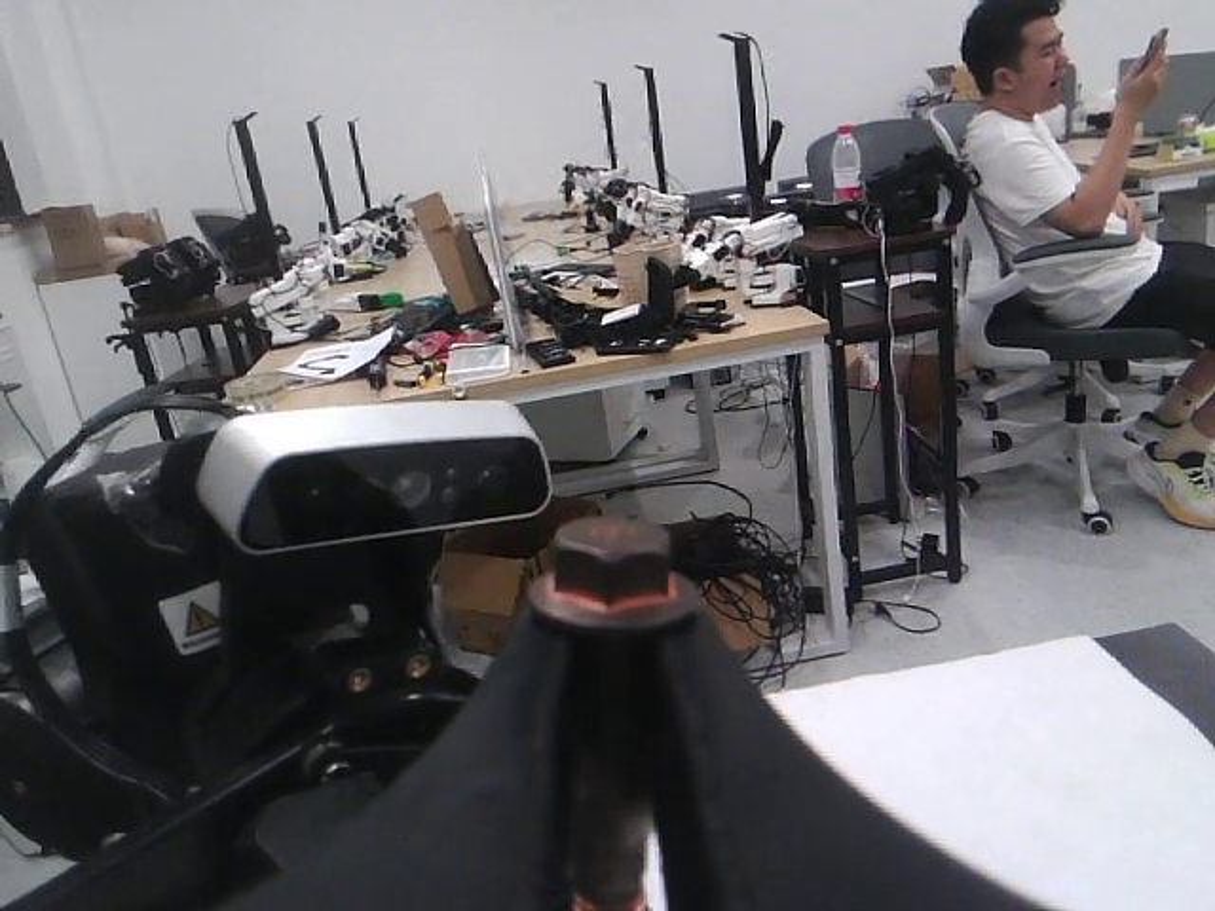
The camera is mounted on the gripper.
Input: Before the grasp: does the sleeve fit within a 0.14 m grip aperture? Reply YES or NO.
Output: NO
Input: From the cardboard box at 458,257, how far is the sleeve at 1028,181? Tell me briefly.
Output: Best guess: 1.30 m.
